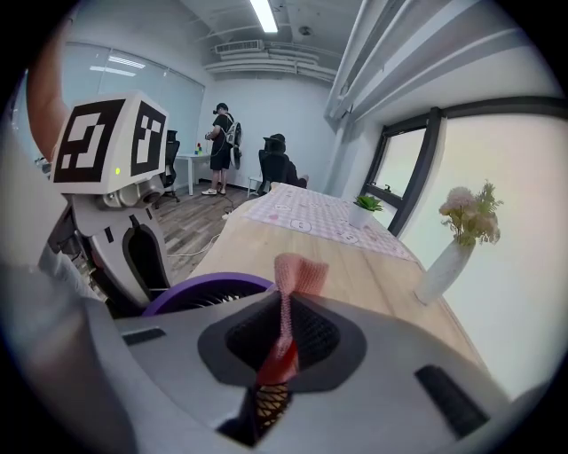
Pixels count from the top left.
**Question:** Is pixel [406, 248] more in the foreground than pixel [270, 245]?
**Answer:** No.

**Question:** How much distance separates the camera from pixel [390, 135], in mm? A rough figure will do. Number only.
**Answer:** 1256

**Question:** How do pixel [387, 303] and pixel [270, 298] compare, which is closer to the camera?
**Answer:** pixel [270, 298]

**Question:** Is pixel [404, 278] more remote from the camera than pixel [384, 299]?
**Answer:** Yes.

